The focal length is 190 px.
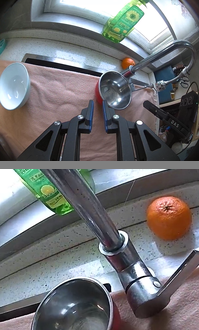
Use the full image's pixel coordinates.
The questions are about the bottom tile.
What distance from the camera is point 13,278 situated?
457 millimetres

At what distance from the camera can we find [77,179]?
141 mm

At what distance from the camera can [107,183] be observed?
13.07 inches

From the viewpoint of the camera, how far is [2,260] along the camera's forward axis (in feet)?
1.458

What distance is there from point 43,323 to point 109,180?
26.6 cm

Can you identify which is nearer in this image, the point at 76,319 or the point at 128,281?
the point at 128,281

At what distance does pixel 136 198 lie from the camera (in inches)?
12.80

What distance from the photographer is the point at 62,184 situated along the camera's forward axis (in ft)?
0.461

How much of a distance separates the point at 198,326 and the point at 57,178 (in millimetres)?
192

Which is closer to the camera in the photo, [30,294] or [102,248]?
[102,248]

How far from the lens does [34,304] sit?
0.357m

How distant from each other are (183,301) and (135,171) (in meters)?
0.233

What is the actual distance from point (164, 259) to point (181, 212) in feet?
0.259

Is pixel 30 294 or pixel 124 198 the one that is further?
pixel 30 294

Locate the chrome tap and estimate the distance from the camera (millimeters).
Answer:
(89, 208), 161 millimeters

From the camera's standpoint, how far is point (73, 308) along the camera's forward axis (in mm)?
232

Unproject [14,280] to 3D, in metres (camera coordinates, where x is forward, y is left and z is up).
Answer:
(0.449, 0.219, -0.073)

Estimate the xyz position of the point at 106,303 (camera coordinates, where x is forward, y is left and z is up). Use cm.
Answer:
(19.9, -0.7, -5.8)
